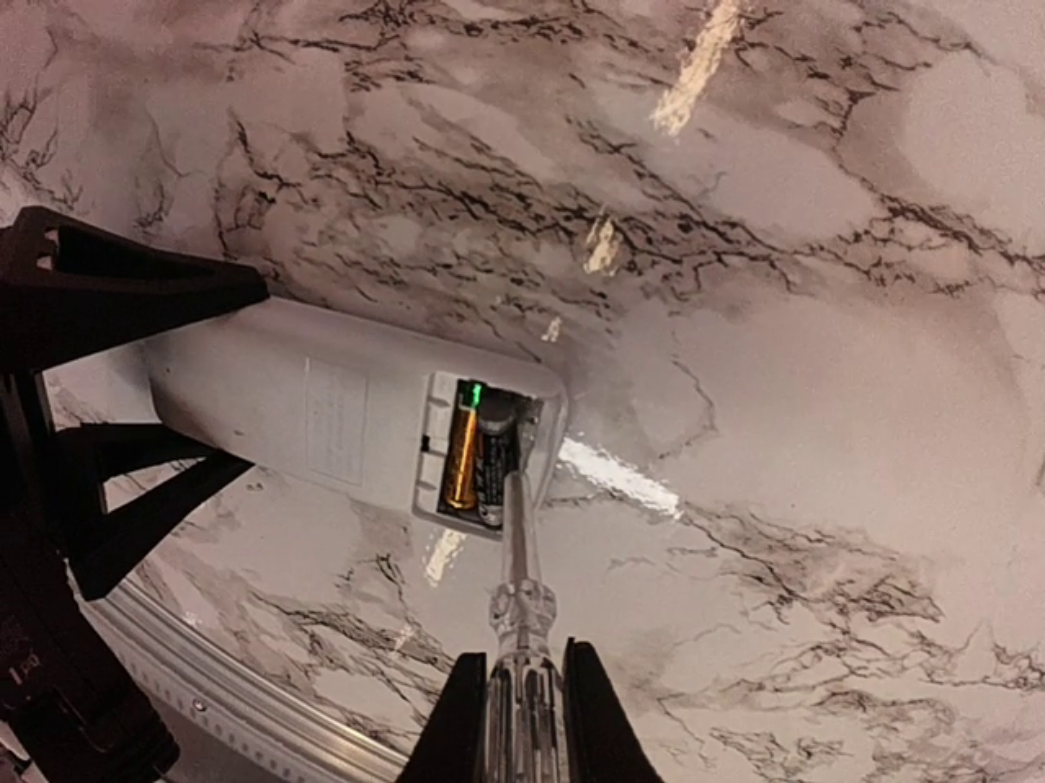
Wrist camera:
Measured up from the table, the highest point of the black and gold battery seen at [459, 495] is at 1.6 centimetres.
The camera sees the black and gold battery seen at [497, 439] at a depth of 14.5 centimetres.
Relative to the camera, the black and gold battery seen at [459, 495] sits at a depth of 15.6 centimetres.
